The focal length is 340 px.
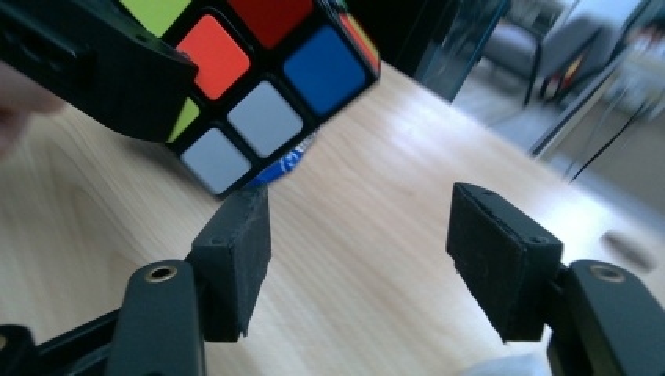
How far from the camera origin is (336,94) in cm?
11.0

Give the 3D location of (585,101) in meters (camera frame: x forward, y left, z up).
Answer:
(1.306, -0.987, 0.341)

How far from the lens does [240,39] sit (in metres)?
0.10

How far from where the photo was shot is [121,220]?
7.94 inches

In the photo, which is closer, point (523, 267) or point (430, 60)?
point (523, 267)

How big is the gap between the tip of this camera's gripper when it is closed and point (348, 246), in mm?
131

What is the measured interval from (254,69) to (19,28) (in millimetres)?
55

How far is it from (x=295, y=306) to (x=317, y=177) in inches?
4.77

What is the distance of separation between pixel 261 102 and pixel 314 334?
13.1 centimetres

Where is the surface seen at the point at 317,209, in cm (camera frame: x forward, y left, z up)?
(25.9, 1.0, -1.5)

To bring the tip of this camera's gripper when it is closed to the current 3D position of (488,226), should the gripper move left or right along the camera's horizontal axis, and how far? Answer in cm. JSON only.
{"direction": "right", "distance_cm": 2.9}

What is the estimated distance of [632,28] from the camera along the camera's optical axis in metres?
2.92

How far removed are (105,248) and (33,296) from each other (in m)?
0.04

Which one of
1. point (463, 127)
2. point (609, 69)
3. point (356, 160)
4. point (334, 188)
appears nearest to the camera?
point (334, 188)

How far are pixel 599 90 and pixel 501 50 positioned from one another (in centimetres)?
178.4

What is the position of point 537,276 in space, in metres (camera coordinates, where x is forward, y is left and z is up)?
(0.071, -0.043, -0.018)

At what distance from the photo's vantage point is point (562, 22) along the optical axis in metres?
3.13

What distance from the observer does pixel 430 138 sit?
0.41 meters

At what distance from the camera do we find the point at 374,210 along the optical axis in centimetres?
27.6

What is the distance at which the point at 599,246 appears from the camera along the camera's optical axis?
1.107 feet

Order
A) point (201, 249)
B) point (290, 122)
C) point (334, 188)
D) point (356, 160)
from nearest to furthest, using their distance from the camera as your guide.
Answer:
point (201, 249), point (290, 122), point (334, 188), point (356, 160)

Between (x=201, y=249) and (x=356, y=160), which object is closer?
(x=201, y=249)

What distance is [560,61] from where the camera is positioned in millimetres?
3115

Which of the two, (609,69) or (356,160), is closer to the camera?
(356,160)

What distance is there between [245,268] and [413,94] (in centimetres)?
47.3

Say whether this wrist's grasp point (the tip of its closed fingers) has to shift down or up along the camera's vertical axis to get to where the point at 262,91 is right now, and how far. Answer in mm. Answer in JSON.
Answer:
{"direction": "up", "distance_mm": 40}

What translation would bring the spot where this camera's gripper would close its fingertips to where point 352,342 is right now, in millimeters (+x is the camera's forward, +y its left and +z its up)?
(75, -3, -76)
